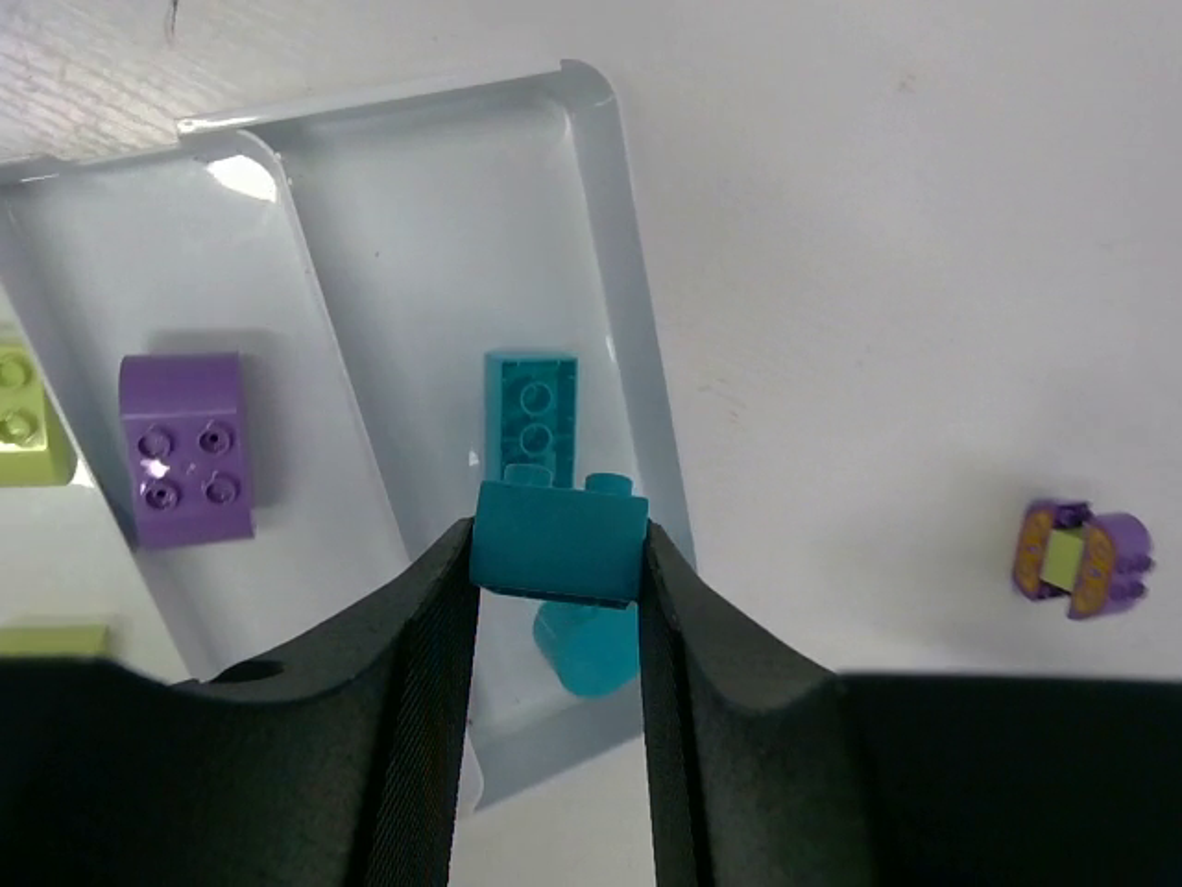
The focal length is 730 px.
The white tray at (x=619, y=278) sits 28 cm from the camera.
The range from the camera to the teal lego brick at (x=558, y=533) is 13 cm.
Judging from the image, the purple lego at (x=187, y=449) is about 6 cm long.
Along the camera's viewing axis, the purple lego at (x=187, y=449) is 22 cm out.
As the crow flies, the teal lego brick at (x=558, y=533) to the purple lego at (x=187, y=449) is 14 cm.
